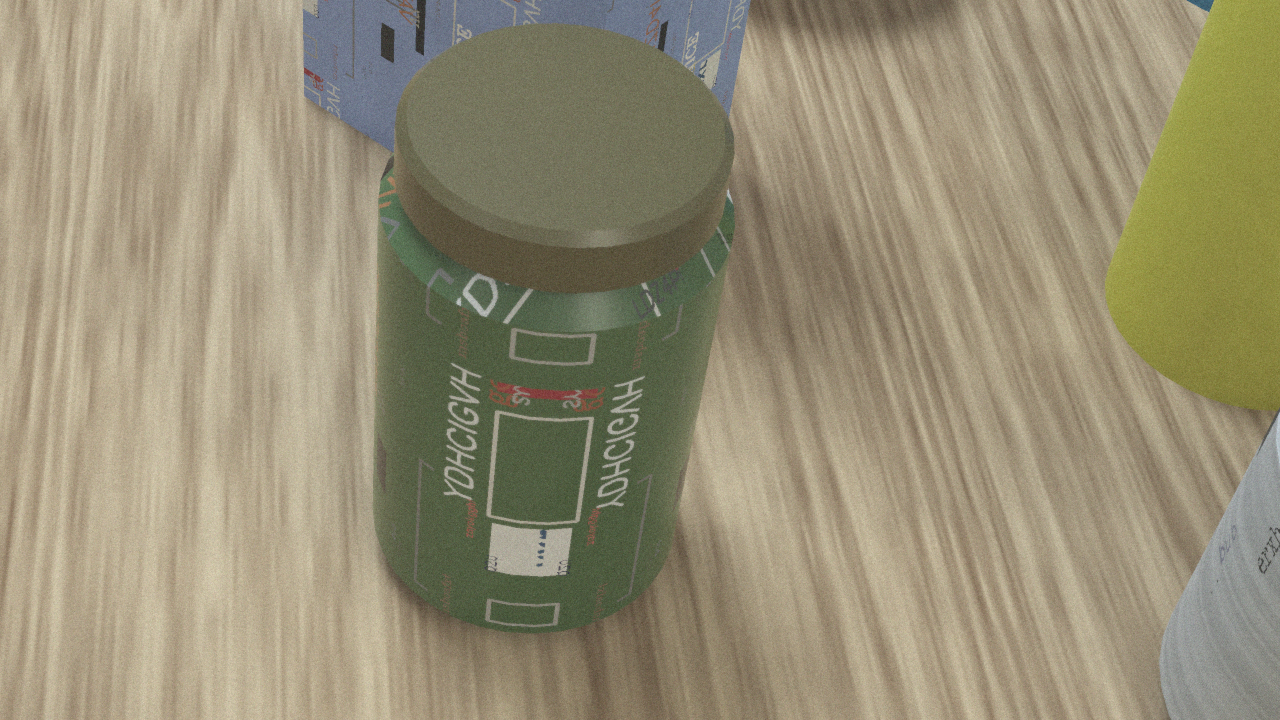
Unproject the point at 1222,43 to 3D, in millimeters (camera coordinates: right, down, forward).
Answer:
(132, -72, 444)

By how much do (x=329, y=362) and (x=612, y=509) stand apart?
108 millimetres

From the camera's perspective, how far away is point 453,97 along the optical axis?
0.36 meters

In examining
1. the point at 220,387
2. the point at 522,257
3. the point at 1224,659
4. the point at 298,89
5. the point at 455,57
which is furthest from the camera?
the point at 298,89

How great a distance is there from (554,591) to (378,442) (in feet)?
0.16

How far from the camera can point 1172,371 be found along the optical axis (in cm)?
49.3

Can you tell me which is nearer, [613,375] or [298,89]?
[613,375]

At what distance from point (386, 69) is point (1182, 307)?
20.8cm

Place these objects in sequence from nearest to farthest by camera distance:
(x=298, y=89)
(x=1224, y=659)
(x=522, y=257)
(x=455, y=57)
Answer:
(x=522, y=257), (x=455, y=57), (x=1224, y=659), (x=298, y=89)

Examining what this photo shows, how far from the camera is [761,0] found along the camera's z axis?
1.922ft

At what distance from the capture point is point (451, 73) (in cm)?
36.0

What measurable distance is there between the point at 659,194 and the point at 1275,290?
7.44 inches

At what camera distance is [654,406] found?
1.220 feet

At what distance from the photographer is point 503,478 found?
1.235ft

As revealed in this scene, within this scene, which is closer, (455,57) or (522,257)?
(522,257)

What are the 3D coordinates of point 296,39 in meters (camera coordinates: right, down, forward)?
(-0.096, -0.090, 0.549)

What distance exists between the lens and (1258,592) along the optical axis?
37.7 centimetres

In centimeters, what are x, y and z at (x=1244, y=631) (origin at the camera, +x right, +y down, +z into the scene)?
(11.8, 5.3, 38.3)

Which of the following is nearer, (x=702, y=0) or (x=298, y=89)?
(x=702, y=0)

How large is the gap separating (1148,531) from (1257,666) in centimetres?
8.0

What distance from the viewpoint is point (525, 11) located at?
0.46 metres

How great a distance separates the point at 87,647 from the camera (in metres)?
0.41
